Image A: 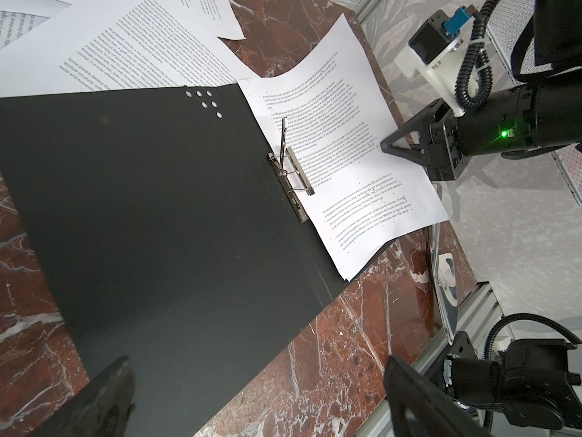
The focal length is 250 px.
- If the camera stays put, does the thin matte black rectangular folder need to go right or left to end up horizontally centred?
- right
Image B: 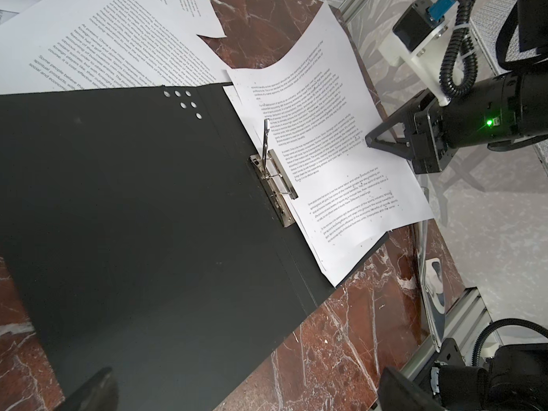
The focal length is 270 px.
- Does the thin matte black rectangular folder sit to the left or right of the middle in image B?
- left
